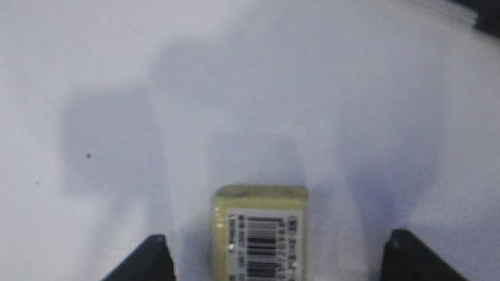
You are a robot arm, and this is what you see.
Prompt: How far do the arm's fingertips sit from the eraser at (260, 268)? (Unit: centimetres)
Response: 0.9

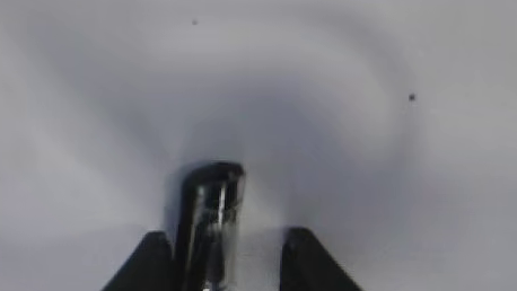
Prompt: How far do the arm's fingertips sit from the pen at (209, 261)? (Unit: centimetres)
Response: 1.1

